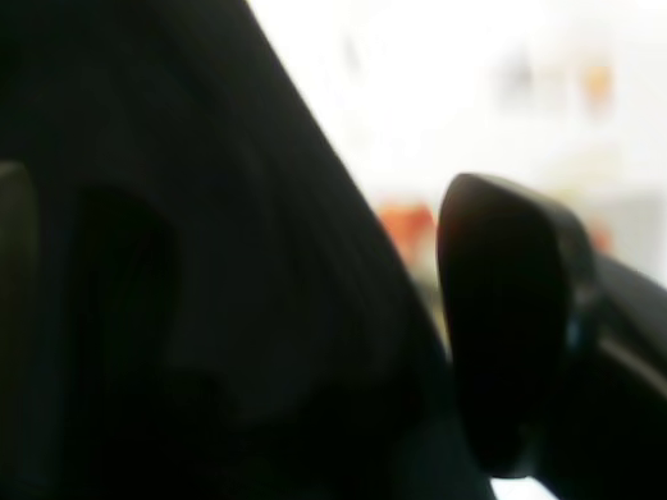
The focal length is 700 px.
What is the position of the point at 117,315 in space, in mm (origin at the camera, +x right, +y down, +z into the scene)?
(-37, 11, 117)

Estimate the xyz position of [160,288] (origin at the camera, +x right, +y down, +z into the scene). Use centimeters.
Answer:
(-2.9, 0.6, 11.6)

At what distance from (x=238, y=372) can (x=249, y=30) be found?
2.29 inches

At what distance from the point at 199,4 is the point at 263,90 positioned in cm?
1.7

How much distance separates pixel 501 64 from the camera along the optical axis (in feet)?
0.41

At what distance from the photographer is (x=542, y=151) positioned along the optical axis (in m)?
0.13

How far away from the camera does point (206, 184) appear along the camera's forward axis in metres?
0.11

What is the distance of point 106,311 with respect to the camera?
4.61 inches

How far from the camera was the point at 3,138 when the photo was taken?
0.12m

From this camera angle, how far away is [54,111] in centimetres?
11.5

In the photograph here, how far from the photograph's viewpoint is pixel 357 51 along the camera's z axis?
0.412 feet

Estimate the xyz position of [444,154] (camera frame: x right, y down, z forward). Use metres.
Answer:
(0.019, -0.017, 0.127)

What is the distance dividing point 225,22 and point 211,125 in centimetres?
1.8

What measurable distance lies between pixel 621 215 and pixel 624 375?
61mm

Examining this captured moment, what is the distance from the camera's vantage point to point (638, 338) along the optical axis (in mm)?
73

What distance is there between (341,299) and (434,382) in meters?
0.02

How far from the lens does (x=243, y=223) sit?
0.12 meters
